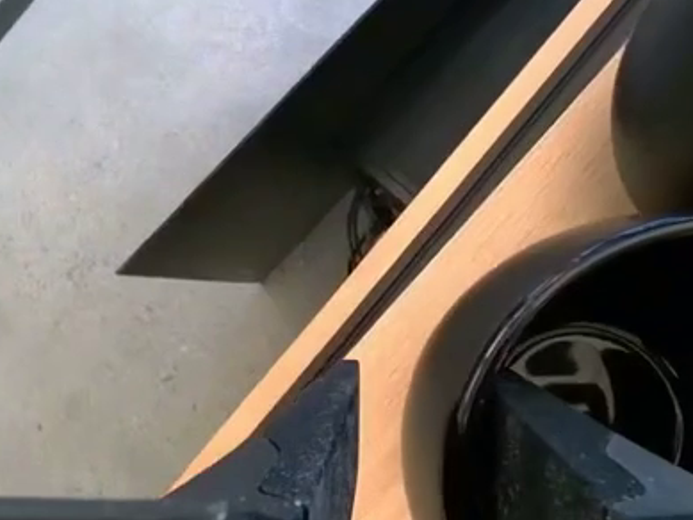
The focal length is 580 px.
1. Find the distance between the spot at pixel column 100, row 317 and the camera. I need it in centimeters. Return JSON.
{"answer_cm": 119.8}
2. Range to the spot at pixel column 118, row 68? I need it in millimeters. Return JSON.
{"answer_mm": 1295}
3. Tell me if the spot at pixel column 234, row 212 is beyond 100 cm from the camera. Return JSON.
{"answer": false}
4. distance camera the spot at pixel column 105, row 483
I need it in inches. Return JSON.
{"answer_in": 44.4}
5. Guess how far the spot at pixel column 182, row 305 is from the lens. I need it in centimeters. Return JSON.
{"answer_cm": 116.9}
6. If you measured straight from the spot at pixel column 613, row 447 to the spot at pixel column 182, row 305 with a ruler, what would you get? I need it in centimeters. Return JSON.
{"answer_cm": 116.1}
